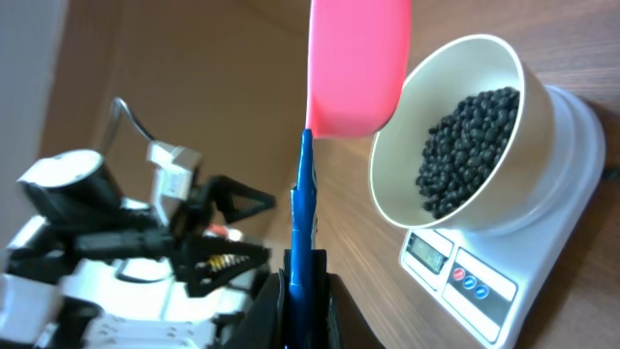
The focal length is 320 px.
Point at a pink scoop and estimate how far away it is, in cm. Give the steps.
Pixel: (358, 49)
Edges: (308, 66), (405, 70)
Apparent size = √((405 - 308)² + (70 - 66)²) = 97 px
True size ≈ 3.8 cm
Distance = focal length × true size / apparent size = 320 × 3.8 / 97 = 12.5 cm
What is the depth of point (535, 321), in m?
0.240
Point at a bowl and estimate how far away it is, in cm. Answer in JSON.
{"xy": [475, 66], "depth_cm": 27.6}
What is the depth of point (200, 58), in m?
0.921
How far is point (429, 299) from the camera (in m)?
0.343
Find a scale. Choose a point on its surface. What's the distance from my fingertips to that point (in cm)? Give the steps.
Where the fingertips would meet: pixel (306, 289), depth ≈ 9.5 cm
Scale: pixel (480, 269), depth ≈ 27.0 cm
Forward = object depth - fingertip depth = 27.0 - 9.5 = 17.5 cm
Right of the fingertips ≈ 15.1 cm
Down from the fingertips ≈ 4.8 cm
Total distance = √(forward² + right² + down²) = √(17.5² + 15.1² + 4.8²) = 23.6 cm
